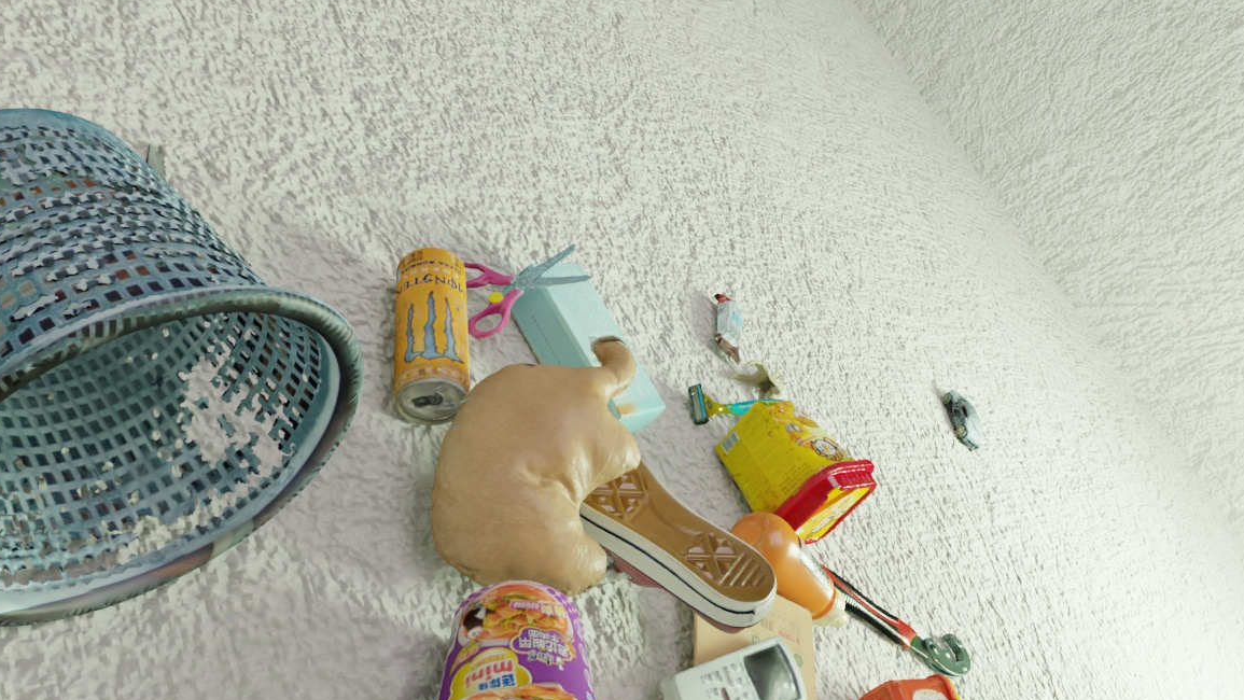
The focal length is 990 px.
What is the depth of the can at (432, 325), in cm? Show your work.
Endpoints: (432, 247), (431, 425)
Actual span ≈ 14.1 cm
Apparent span = √((432 − 431)² + (425 − 247)²) = 178 px
Distance from the camera = focal length × actual span / apparent span = 990 × 14.1 / 178 = 78.4 cm
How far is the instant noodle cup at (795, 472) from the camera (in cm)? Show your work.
Endpoints: (733, 426), (850, 514)
Actual span ≈ 14.7 cm
Apparent span = √((850 − 733)² + (514 − 426)²) = 146 px
Distance from the camera = focal length × actual span / apparent span = 990 × 14.7 / 146 = 99.7 cm
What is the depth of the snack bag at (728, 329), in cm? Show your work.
Endpoints: (729, 297), (727, 359)
Actual span ≈ 7.4 cm
Apparent span = √((729 − 727)² + (359 − 297)²) = 62 px
Distance from the camera = focal length × actual span / apparent span = 990 × 7.4 / 62 = 118.2 cm
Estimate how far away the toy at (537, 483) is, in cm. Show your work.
Endpoints: (596, 344), (594, 585)
Actual span ≈ 17.6 cm
Apparent span = √((596 − 594)² + (585 − 344)²) = 241 px
Distance from the camera = focal length × actual span / apparent span = 990 × 17.6 / 241 = 72.3 cm
